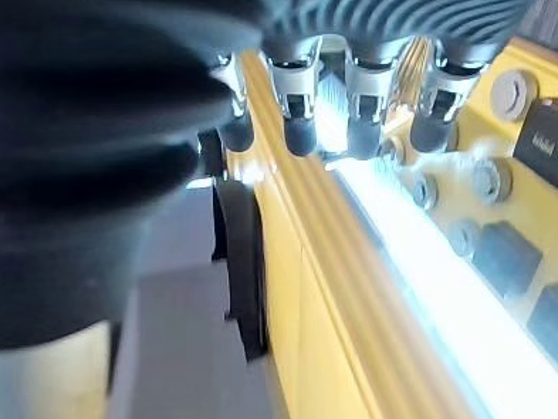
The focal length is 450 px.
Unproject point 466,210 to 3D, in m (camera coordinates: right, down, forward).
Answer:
(0.358, 0.003, 0.825)

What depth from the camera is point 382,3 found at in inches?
3.49

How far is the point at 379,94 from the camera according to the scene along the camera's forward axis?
0.15m

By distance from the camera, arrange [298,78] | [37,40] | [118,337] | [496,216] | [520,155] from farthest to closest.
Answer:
[496,216], [520,155], [298,78], [118,337], [37,40]

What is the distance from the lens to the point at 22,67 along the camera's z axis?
53 millimetres

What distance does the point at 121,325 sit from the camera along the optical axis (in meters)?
0.08

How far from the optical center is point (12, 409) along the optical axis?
66 mm

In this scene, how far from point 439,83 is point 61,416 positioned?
140 mm

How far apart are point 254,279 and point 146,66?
0.57 m

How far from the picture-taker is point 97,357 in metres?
0.07

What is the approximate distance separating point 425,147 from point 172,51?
0.14 m

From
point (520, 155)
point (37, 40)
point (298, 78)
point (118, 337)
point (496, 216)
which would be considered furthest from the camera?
point (496, 216)

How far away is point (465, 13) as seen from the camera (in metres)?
0.10

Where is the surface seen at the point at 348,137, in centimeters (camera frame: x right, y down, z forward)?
(2.8, -2.9, 17.7)

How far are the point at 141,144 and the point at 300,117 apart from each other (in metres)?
0.11

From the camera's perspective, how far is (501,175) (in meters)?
0.72

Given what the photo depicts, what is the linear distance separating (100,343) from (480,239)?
32.46 inches

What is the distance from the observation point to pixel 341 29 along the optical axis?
9.7 centimetres

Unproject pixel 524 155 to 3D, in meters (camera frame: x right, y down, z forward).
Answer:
(0.351, -0.077, 0.615)

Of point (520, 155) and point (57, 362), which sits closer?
point (57, 362)

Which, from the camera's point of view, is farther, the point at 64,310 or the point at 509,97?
the point at 509,97

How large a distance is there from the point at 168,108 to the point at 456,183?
864 millimetres
